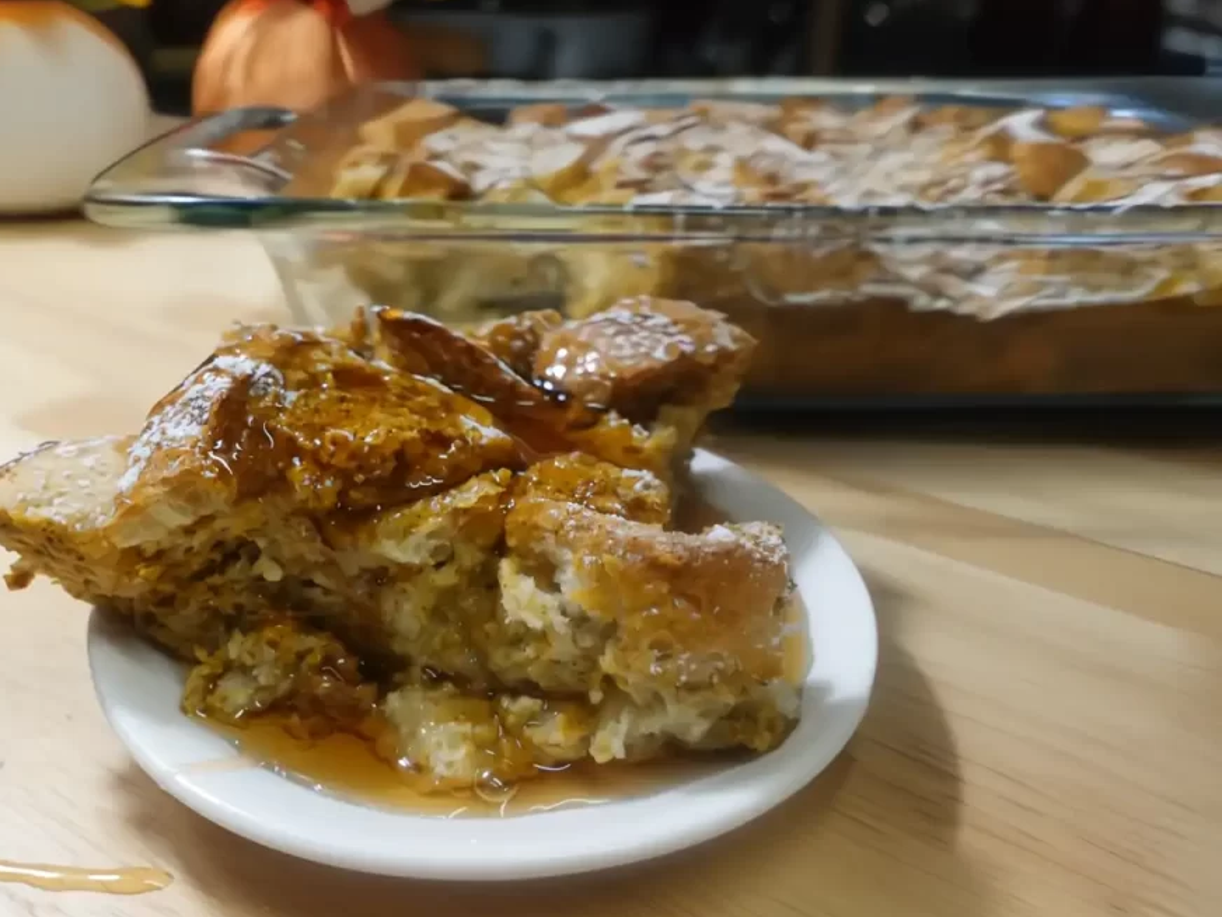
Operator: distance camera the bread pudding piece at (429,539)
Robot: 30.2 centimetres or so.
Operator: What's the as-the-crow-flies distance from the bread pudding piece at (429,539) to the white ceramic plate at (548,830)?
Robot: Somewhere around 6.3 centimetres.
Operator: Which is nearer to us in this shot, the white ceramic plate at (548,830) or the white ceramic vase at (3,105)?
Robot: The white ceramic plate, by the look of it.
